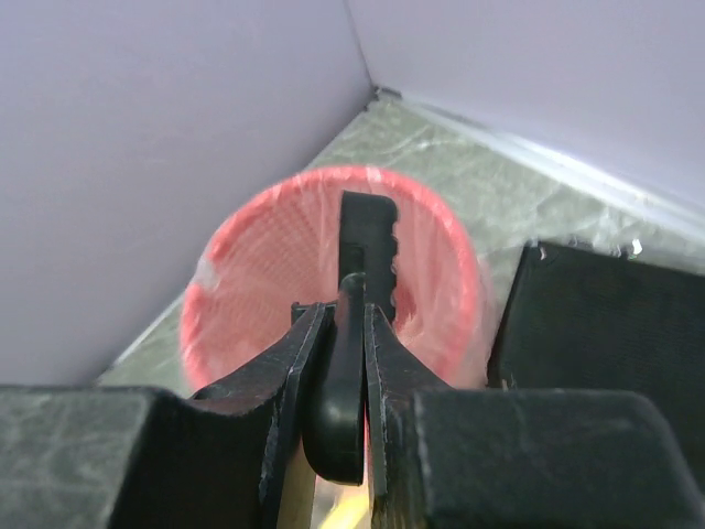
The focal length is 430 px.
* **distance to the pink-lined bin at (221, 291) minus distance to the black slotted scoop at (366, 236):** 205mm.
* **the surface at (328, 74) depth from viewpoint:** 704mm.
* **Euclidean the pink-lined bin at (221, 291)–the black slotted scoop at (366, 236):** 247mm.
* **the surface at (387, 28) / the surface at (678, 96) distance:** 400mm.
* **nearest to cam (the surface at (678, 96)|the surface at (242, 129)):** The surface at (678, 96).
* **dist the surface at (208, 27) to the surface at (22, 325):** 447mm.
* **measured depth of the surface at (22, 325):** 550mm.
